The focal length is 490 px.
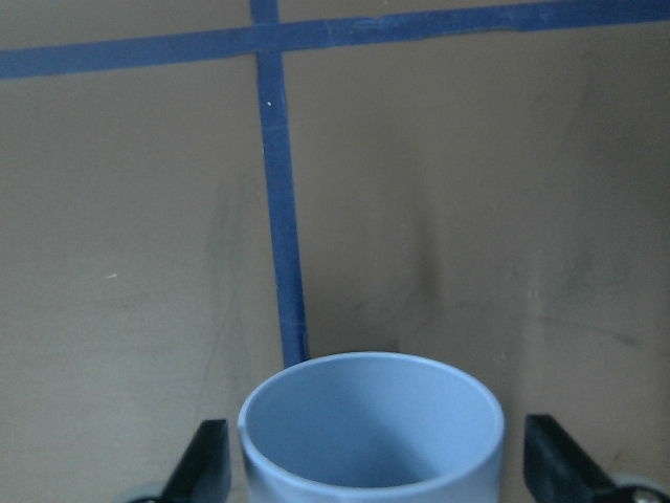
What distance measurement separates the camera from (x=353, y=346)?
0.19m

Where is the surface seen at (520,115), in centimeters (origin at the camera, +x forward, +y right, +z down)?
(18.5, 7.0, -5.2)

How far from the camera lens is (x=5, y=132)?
0.18m

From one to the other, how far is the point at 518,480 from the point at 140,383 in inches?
6.30

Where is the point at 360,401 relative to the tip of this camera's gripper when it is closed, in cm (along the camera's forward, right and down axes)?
(1.4, -0.4, -0.5)

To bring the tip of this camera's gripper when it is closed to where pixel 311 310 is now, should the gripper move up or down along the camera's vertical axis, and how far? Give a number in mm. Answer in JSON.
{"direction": "up", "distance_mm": 35}

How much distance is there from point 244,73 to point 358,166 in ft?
0.18

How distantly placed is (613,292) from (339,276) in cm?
11.0

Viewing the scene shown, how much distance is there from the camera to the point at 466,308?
193mm

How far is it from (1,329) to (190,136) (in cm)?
10.7

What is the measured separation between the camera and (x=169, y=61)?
181mm

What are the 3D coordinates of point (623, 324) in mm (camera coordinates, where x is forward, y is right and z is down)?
(195, 115, 29)

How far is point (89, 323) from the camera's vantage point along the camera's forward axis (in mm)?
192

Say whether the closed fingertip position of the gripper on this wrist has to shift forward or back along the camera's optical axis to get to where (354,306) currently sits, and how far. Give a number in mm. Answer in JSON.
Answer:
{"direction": "forward", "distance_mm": 32}

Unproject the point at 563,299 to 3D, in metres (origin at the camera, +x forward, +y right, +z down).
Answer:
(0.193, 0.091, 0.018)

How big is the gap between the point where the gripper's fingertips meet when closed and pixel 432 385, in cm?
3.0

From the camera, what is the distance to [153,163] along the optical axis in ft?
0.61

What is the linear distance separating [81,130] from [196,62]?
0.05 meters

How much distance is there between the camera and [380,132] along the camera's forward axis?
0.607 ft

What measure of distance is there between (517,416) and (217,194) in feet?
0.49

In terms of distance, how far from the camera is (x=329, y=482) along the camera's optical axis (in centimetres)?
17.0

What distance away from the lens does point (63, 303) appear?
190mm
